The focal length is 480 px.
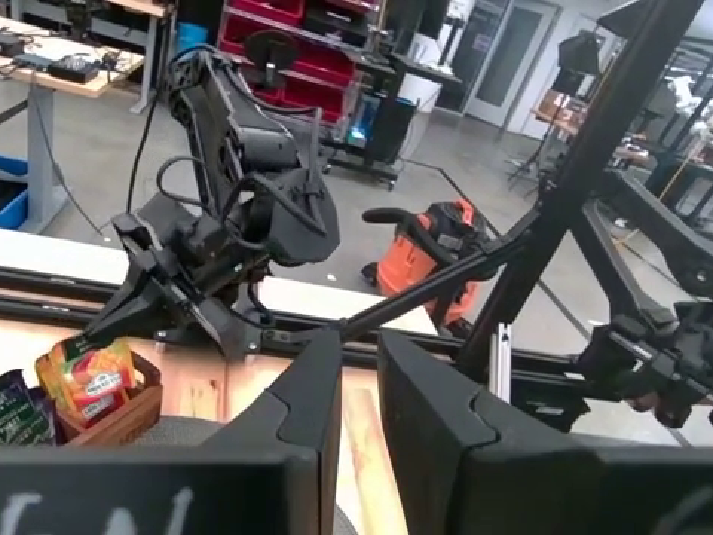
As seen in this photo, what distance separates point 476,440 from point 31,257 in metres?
0.698

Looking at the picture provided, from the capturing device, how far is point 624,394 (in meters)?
0.765

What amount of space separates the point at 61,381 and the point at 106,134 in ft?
10.933

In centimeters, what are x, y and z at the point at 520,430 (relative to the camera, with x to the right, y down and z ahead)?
(2.1, 2.1, 6.5)

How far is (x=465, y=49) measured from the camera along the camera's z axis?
17.380 ft

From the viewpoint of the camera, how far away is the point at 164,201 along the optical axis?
1.260ft

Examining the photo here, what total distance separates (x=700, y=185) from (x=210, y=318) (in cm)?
557.0

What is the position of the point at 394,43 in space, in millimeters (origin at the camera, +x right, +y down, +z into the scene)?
(283, -1733, 3764)

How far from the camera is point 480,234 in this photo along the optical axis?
2.105 m

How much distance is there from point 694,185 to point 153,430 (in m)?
5.583

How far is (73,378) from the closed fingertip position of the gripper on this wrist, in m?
0.379

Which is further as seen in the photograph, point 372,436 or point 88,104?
point 88,104

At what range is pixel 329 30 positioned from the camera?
3.953 meters

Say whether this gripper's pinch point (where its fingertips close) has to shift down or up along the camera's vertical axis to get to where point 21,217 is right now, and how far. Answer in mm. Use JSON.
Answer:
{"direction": "up", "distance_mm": 231}

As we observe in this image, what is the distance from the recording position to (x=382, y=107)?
151.78 inches

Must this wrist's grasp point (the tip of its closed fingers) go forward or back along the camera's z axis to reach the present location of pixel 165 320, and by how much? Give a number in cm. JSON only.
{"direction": "forward", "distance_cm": 30.5}

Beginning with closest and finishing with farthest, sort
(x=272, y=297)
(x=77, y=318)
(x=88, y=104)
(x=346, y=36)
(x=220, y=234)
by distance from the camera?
1. (x=220, y=234)
2. (x=77, y=318)
3. (x=272, y=297)
4. (x=88, y=104)
5. (x=346, y=36)

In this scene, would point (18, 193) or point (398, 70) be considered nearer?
point (18, 193)

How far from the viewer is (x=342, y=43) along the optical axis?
3.884 m

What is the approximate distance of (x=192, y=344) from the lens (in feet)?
1.866

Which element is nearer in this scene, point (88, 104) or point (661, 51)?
point (661, 51)

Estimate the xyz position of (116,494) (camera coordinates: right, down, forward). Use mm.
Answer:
(-17, 16, 33)

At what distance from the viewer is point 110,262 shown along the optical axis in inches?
25.49

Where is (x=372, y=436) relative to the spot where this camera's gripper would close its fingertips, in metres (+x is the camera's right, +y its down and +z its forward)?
(0.015, 0.170, 0.434)

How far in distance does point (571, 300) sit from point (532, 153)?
279.9 cm

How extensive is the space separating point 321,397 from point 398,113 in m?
4.035

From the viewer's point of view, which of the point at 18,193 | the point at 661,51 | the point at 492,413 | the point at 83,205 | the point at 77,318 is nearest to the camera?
the point at 492,413
